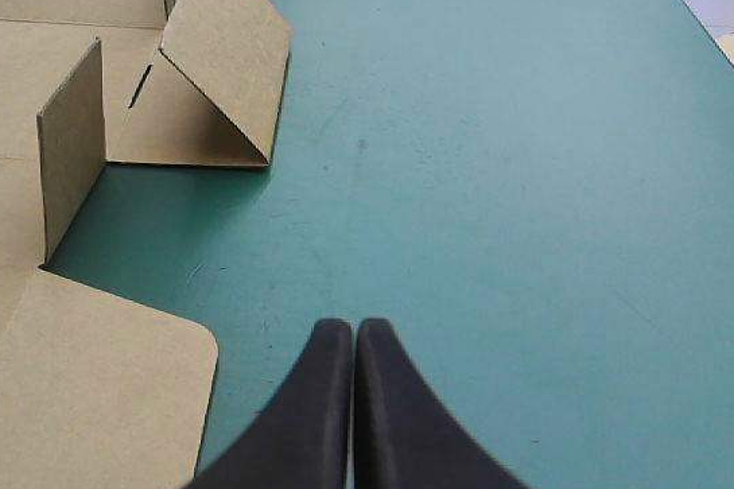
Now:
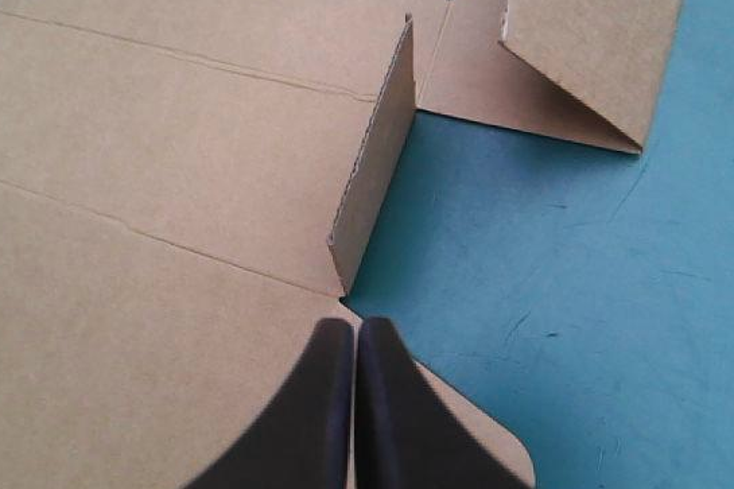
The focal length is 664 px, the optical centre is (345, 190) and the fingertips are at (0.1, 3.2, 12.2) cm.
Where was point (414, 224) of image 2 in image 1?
[106, 225]
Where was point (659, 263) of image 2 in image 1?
[289, 220]
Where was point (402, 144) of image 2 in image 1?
[95, 175]
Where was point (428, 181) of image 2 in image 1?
[118, 201]
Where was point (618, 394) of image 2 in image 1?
[273, 290]
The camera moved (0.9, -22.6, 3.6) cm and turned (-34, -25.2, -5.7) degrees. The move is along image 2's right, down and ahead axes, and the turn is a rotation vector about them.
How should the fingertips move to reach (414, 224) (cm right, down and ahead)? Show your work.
Match in image 1: (106, 225)
Lens distortion: small
Corrected for the turn = (106, 225) rotated by (34, 25.2, 5.7) degrees = (422, -217)
Disparity in y = -217 - 224 = -441 px
Pixels from centre = -217 - 190 = -407 px
Depth = (focal length * move down - pixels from centre * move ahead) / disparity = (664 * (-22.6) - (-407) * 3.6) / (-441) = (-15006.4 - (-1465.2)) / (-441) = -13541.2 / (-441) = 30.7 cm
Right of the camera = (x - centre x) * depth / focal length = (414 - 345) * 30.7 / 664 = 3.2 cm
Down from the camera = (y - centre y) * depth / focal length = (224 - 190) * 30.7 / 664 = 1.6 cm
Offset = (right, down, depth) - fingertips = (3.2, 1.6, 30.7) - (0.1, 3.2, 12.2) = (3.1, -1.6, 18.5) cm
Between the fingers? no
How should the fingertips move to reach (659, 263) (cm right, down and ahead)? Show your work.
Match in image 1: (289, 220)
Lens distortion: small
Corrected for the turn = (289, 220) rotated by (34, 25.2, 5.7) degrees = (640, -227)
Disparity in y = -227 - 263 = -490 px
Pixels from centre = -227 - 190 = -417 px
Depth = (focal length * move down - pixels from centre * move ahead) / disparity = (664 * (-22.6) - (-417) * 3.6) / (-490) = (-15006.4 - (-1501.2)) / (-490) = -13505.2 / (-490) = 27.6 cm
Right of the camera ≈ 12.9 cm
Down from the camera ≈ 3.0 cm
Offset = (right, down, depth) - fingertips = (12.9, 3.0, 27.6) - (0.1, 3.2, 12.2) = (12.8, -0.2, 15.4) cm
Between the fingers? no
